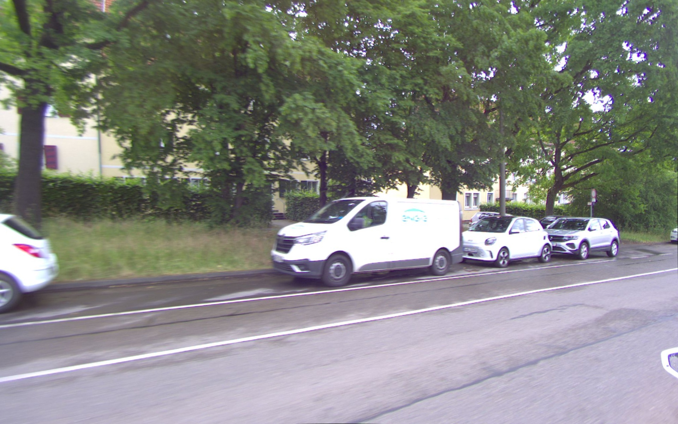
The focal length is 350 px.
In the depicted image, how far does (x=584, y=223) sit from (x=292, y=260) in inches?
481

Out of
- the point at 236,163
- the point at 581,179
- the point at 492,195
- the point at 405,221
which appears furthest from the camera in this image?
the point at 492,195

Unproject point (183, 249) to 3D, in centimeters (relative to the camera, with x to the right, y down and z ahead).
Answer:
(-418, 89, 922)

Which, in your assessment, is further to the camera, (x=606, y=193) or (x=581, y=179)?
(x=606, y=193)

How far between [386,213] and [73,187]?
14465 mm

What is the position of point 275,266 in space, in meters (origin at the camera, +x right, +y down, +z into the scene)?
(-1.48, 1.11, 7.78)

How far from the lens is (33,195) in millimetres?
9769

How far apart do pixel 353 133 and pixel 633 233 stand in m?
23.6

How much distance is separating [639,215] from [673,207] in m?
4.91

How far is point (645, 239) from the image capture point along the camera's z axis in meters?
21.7

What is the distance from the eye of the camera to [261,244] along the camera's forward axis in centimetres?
1087

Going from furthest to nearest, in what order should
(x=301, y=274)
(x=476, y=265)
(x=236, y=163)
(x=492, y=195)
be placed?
(x=492, y=195)
(x=236, y=163)
(x=476, y=265)
(x=301, y=274)

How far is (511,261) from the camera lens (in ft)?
37.2

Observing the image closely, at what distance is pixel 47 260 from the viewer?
6.03m

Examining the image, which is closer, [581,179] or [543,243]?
[543,243]

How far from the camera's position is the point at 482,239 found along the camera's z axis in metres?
10.7

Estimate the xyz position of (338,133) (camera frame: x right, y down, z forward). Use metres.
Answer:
(-0.10, -2.19, 9.74)

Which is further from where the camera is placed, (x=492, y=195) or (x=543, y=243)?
(x=492, y=195)

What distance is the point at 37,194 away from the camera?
988cm

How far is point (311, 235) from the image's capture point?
23.5 feet

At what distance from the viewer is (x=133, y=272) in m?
7.64

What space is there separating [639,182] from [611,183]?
2.59 m

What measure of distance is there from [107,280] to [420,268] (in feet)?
24.3
